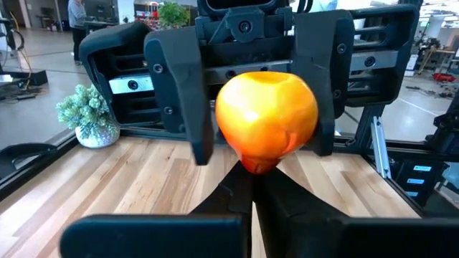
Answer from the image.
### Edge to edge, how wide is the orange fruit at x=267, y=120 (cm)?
I'd put it at 3.3 centimeters.

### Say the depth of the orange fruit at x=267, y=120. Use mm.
Roughly 71 millimeters.

